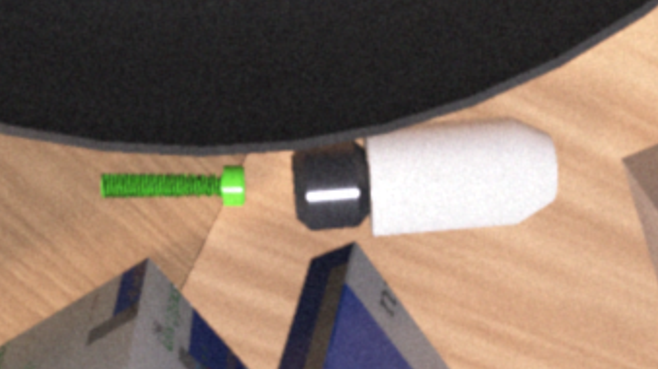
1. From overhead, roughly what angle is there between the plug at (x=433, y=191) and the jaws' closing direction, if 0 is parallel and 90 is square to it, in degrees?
0
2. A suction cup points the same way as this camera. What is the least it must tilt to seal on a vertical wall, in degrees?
63
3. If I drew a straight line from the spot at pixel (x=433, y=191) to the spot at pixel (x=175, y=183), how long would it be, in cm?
4.9
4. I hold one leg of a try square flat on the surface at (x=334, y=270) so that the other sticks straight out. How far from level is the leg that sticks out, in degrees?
0
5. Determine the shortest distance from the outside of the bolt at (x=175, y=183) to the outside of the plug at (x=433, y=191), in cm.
0.9
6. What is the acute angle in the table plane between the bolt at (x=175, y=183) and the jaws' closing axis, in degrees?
5
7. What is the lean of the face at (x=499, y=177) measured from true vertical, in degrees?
70
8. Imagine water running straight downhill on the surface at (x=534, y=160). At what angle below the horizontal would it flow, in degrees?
44
